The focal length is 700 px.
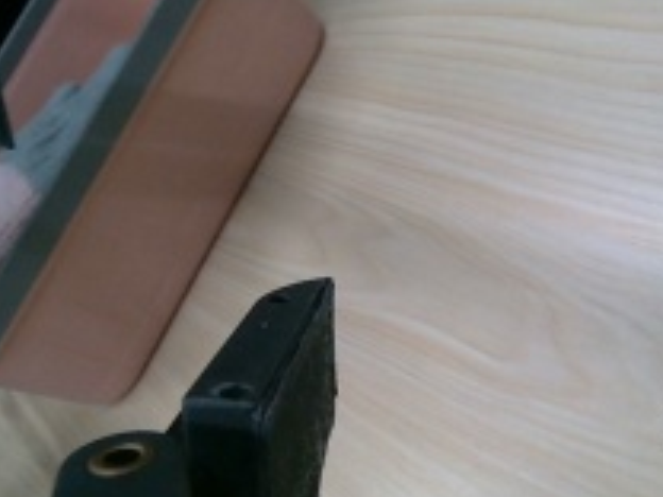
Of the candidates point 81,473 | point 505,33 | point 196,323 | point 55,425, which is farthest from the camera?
point 55,425

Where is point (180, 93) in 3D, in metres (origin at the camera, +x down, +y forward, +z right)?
(-0.073, 0.349, -0.070)

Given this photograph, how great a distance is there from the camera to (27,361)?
340mm

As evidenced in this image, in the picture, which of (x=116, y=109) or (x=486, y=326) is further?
(x=116, y=109)

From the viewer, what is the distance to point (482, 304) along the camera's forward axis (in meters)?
0.249

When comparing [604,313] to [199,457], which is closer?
[199,457]

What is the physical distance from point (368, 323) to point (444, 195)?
6.2cm

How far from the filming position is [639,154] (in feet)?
0.754

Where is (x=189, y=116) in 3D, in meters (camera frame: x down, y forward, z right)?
(-0.064, 0.355, -0.067)

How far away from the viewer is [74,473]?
0.220 feet

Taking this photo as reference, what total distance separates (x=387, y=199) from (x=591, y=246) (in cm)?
10.6

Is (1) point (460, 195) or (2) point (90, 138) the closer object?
(1) point (460, 195)

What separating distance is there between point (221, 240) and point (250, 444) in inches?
12.65

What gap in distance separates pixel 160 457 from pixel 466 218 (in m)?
0.218

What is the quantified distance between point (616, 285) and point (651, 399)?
40mm

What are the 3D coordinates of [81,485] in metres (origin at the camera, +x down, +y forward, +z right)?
(0.021, 0.065, -0.022)

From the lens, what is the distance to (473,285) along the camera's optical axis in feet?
0.841

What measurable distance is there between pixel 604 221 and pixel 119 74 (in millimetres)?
221

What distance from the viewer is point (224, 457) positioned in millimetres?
70

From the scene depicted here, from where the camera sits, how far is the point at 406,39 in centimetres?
35.0

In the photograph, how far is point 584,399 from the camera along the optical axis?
0.207 metres

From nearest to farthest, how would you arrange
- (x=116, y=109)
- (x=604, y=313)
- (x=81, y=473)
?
(x=81, y=473) → (x=604, y=313) → (x=116, y=109)

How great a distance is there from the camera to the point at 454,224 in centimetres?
27.6
